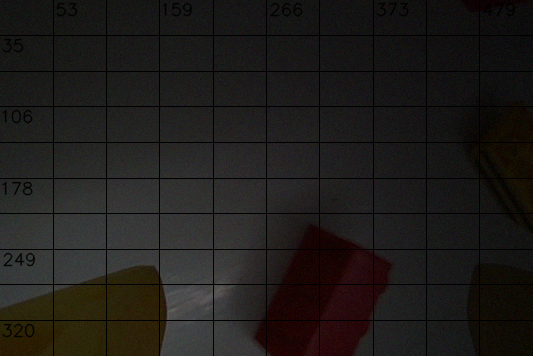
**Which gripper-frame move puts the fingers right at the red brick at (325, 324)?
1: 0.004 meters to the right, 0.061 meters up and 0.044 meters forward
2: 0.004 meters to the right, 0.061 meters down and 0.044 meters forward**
2

